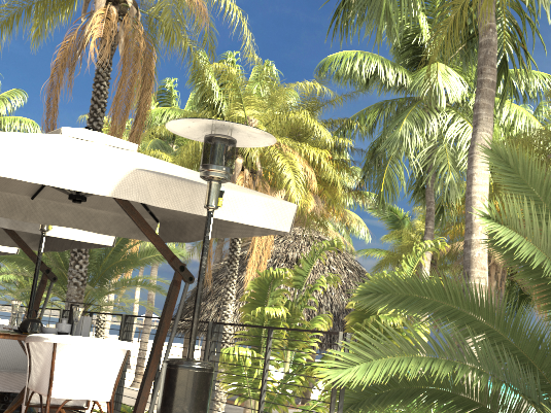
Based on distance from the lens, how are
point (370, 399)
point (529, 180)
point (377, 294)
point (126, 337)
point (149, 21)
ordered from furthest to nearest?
point (149, 21)
point (126, 337)
point (370, 399)
point (377, 294)
point (529, 180)

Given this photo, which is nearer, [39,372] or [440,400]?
[39,372]

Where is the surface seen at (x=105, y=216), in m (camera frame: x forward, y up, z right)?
(8.35, -0.09, -1.52)

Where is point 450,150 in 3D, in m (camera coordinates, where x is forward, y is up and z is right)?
(29.55, 1.82, 5.73)

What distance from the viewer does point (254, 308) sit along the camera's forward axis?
15333mm

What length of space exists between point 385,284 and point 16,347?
3039mm

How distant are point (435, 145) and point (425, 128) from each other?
1.71 metres

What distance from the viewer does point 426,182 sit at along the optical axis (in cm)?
3135

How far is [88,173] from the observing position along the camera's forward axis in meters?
5.78

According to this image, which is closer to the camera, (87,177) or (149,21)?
(87,177)

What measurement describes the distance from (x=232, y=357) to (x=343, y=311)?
10.5 m

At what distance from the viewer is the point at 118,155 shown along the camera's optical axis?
640cm

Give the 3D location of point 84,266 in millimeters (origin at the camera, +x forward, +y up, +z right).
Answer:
(20431, -1304, -4160)

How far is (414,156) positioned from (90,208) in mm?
26166

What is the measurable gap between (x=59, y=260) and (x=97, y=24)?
5780mm

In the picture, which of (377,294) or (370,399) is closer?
(377,294)

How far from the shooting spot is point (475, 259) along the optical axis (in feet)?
44.3

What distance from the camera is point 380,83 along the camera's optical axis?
32.3 m

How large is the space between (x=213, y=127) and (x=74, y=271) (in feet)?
49.8

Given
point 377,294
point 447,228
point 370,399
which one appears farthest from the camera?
point 447,228

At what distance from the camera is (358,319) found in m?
13.7

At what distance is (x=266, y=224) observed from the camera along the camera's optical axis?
643 cm

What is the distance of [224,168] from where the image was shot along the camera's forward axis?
565cm
